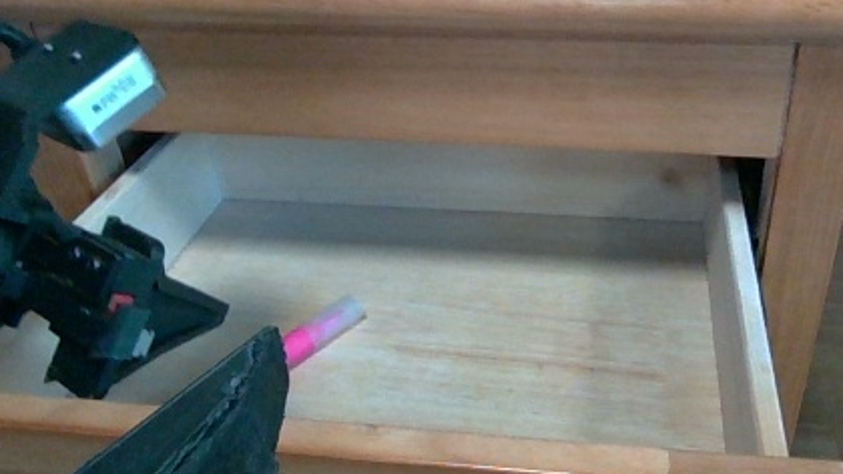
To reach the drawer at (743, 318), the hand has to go right.
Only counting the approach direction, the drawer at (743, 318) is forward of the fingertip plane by twenty centimetres.
